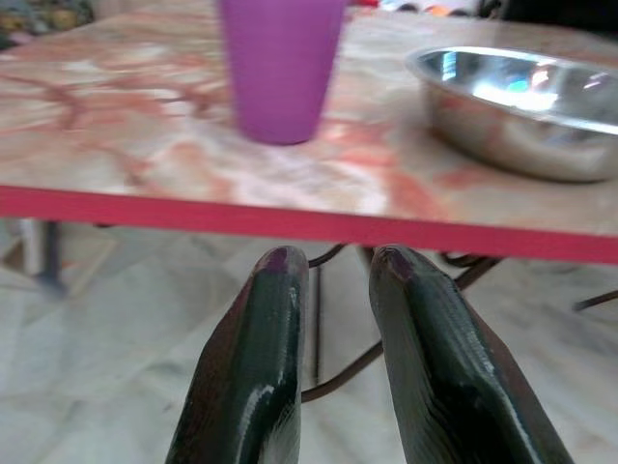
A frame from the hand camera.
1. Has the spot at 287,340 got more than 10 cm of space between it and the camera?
nope
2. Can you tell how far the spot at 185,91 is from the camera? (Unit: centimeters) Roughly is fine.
The depth is 30 cm.
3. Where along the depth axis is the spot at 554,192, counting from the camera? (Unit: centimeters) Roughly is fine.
The depth is 22 cm.
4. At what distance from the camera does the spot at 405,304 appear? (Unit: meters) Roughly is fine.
About 0.07 m from the camera.
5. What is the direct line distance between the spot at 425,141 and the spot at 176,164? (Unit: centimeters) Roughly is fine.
It comes to 16 cm.
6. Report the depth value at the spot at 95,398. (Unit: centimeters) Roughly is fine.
Roughly 85 cm from the viewpoint.
